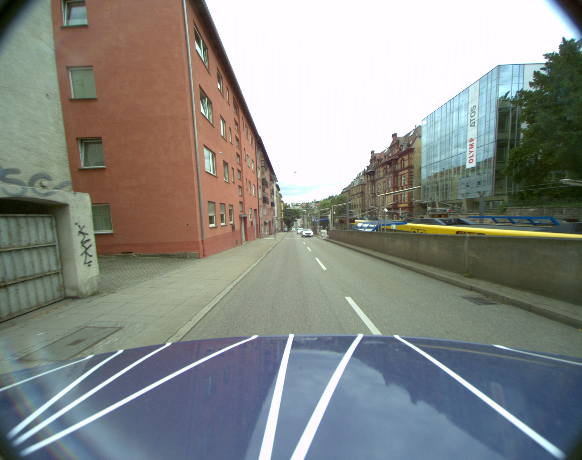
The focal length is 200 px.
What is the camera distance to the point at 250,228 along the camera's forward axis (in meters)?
21.3

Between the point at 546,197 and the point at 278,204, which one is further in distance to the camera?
the point at 278,204

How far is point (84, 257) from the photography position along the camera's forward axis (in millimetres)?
4226

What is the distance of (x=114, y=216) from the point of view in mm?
9211

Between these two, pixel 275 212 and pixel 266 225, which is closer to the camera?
pixel 266 225

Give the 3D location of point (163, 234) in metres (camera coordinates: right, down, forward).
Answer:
(-5.86, 0.12, 9.31)

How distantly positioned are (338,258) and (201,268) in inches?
261

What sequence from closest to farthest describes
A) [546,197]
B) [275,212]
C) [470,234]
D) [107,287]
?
[107,287] → [470,234] → [546,197] → [275,212]

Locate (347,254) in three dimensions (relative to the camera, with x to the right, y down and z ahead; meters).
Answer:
(3.38, 1.33, 12.43)

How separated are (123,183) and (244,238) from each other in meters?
11.1

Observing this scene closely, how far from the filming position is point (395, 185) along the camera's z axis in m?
45.9

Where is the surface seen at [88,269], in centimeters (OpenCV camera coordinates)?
(-426, 77, 427)

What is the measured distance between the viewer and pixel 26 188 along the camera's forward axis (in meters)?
3.35

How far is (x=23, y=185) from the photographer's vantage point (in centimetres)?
329

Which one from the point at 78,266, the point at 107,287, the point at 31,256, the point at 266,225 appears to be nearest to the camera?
the point at 31,256

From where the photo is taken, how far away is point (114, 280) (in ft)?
20.6

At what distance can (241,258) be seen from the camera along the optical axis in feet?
35.2

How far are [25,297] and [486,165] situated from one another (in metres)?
37.2

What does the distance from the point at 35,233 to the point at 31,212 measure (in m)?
0.37

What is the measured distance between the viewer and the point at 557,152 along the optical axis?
666 inches

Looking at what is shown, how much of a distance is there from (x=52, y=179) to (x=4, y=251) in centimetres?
137

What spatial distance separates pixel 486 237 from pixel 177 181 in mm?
12967
